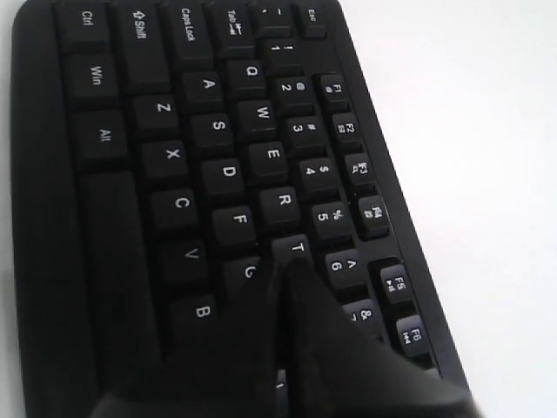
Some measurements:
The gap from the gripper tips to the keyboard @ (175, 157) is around 3 inches.
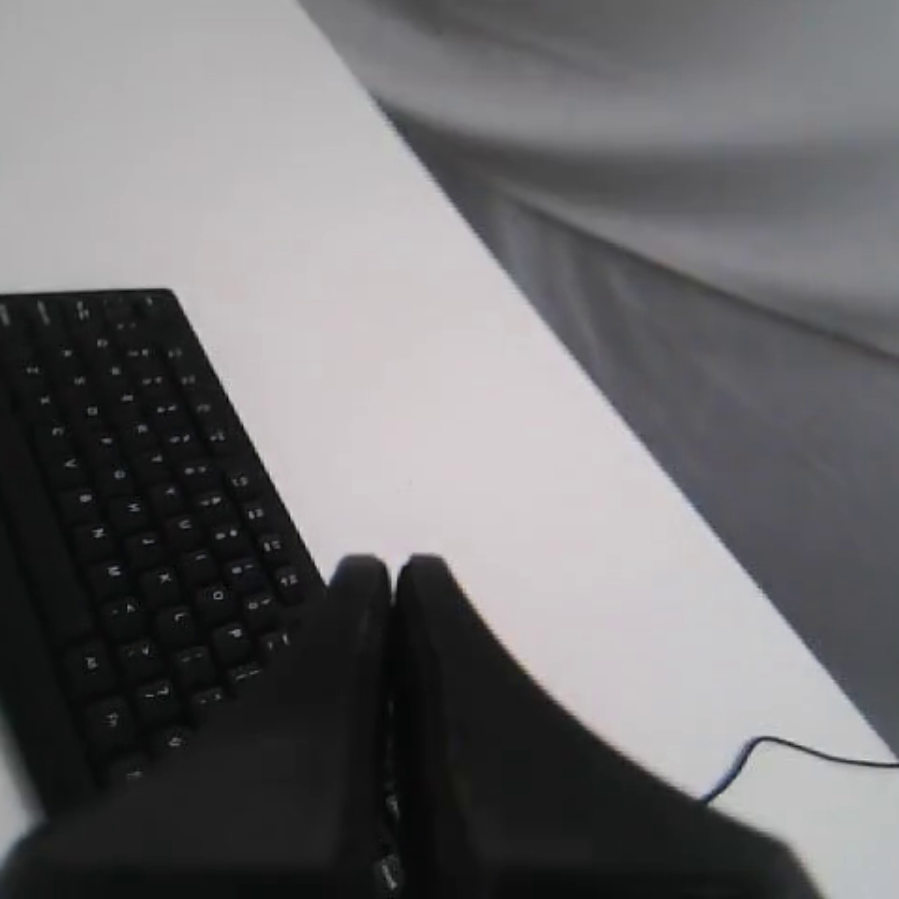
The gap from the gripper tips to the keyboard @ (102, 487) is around 13 inches.
